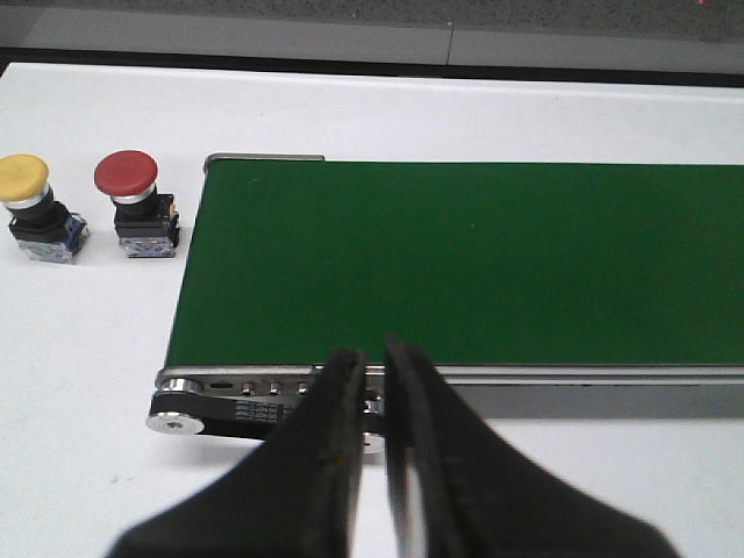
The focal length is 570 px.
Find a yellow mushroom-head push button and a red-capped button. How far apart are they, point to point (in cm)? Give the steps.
Yellow mushroom-head push button: pixel (50, 233), depth: about 38.6 cm
Red-capped button: pixel (124, 173), depth: about 36.2 cm
Gap in the image plane: about 7.0 cm
Depth gap = 38.6 - 36.2 = 2.4 cm
Total distance = sqrt(gap in the image plane^2 + depth gap^2) = sqrt(7.0^2 + 2.4^2) = 7.4 cm
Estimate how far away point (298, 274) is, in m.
0.328
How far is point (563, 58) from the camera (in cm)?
54.4
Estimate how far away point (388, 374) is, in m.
0.118
